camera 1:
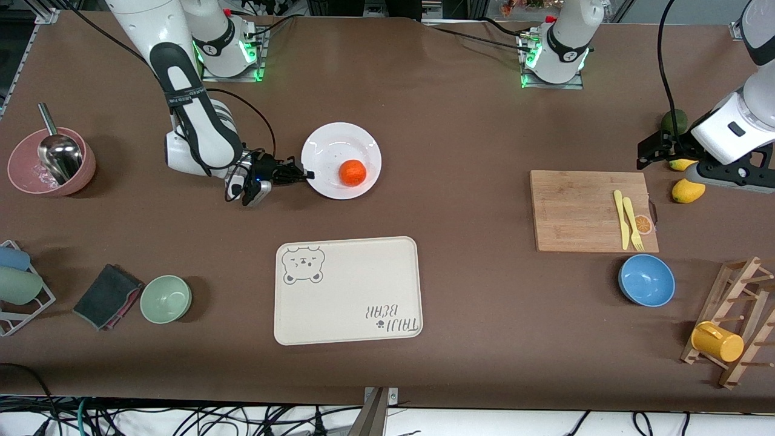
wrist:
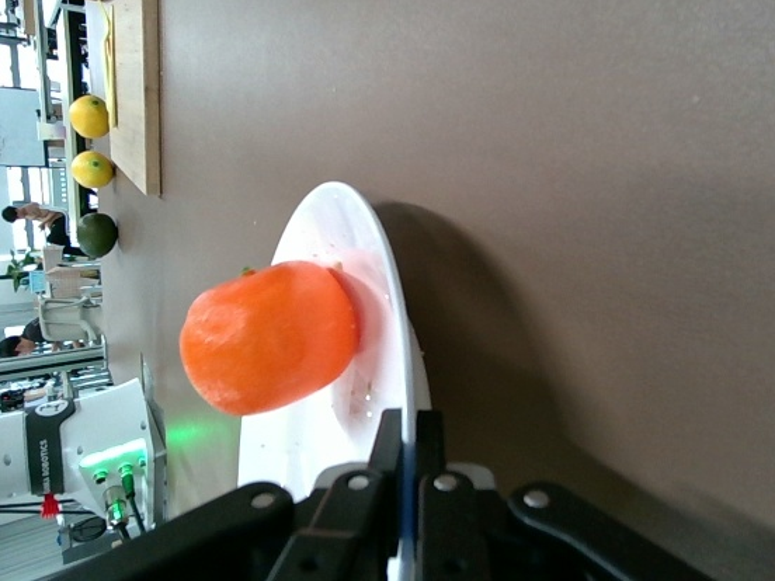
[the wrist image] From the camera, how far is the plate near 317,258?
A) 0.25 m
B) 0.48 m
A
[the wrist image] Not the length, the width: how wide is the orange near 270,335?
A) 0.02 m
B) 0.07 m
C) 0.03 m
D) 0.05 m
B
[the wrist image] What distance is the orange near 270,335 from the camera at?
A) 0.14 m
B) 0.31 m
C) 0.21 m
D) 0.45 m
C
